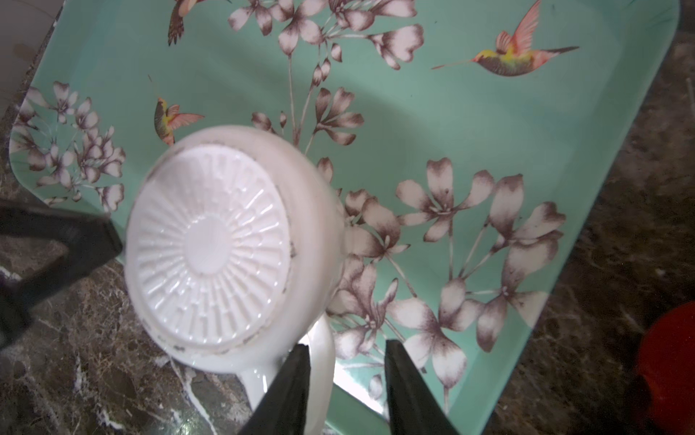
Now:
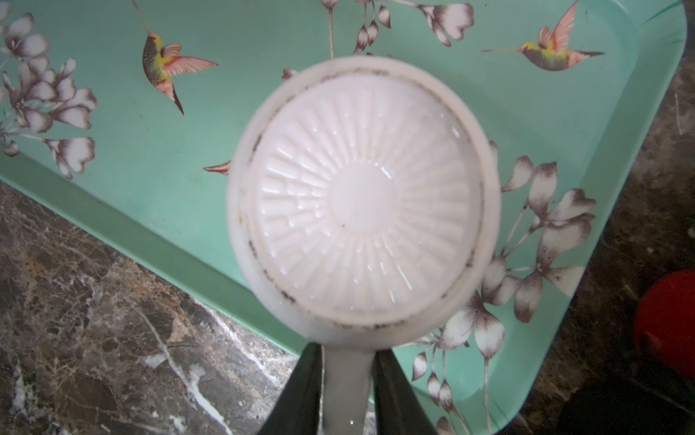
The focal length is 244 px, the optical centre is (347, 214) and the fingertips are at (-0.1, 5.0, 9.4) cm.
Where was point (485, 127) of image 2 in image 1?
[441, 144]
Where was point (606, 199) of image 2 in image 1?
[576, 214]
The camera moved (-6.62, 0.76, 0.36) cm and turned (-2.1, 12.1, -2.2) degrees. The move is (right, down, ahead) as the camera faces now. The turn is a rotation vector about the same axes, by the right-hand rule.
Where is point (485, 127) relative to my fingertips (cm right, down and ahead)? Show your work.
Match in image 1: (441, 144)
Lens distortion: small
With the camera's turn undone = (441, 144) rotated by (2.1, -12.1, 2.2) degrees = (389, 141)
Parallax in x = 389 - 485 = -96 px
Pixels from centre = 389 - 347 = 42 px
Depth = (focal length · move right - pixels from centre · move ahead) / parallax = (244 · (-6.62) - 42 · 0.36) / (-96) = (-1615.28 - 15.12) / (-96) = -1630.4 / (-96) = 17.0 cm
Right of the camera ≈ 9.6 cm
Down from the camera ≈ -5.8 cm
From the fingertips = (right, down, depth) - fingertips = (9.6, -5.8, 17.0) - (-0.1, 5.0, 9.4) = (9.7, -10.8, 7.6) cm
Between the fingers? no
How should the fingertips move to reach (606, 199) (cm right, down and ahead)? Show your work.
Match in image 1: (576, 214)
Lens distortion: small
With the camera's turn undone = (576, 214) rotated by (2.1, -12.1, 2.2) degrees = (494, 212)
Parallax in x = 494 - 606 = -112 px
Pixels from centre = 494 - 347 = 147 px
Depth = (focal length · move right - pixels from centre · move ahead) / parallax = (244 · (-6.62) - 147 · 0.36) / (-112) = (-1615.28 - 52.92) / (-112) = -1668.2 / (-112) = 14.9 cm
Right of the camera = (x - centre x) · depth / focal length = (606 - 347) · 14.9 / 244 = 15.8 cm
Down from the camera = (y - centre y) · depth / focal length = (199 - 214) · 14.9 / 244 = -0.9 cm
From the fingertips = (right, down, depth) - fingertips = (15.8, -0.9, 14.9) - (-0.1, 5.0, 9.4) = (15.9, -5.9, 5.5) cm
Between the fingers? no
